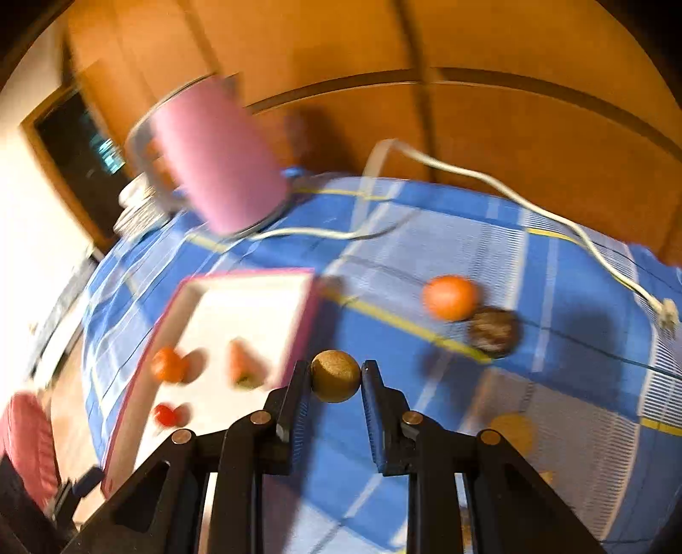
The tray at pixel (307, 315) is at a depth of 221 millimeters.
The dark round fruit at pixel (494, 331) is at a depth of 163 millimeters.
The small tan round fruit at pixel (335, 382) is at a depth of 111 millimeters.
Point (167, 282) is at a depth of 371 millimeters.
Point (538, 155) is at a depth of 205 millimeters.
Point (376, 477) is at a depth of 145 millimeters.
